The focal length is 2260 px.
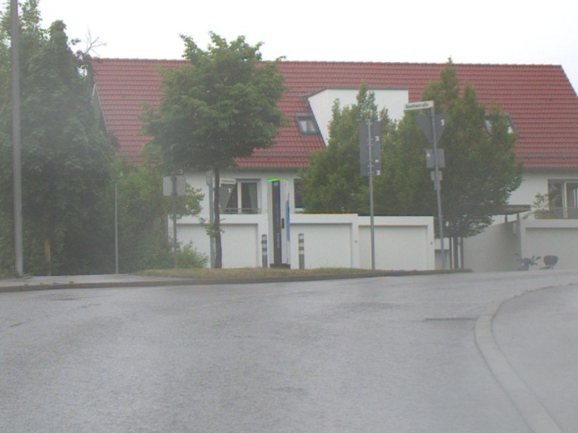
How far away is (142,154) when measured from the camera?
73184 mm

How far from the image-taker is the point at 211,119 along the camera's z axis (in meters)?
44.3

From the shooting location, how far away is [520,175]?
7306cm

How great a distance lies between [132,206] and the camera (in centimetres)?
6485

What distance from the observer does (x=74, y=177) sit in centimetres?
6124

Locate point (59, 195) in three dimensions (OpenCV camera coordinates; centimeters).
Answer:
(-625, -57, 6132)

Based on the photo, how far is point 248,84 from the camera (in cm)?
4334

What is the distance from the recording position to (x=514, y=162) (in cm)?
7318

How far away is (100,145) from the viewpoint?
60982mm

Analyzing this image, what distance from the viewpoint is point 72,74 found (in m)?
61.5
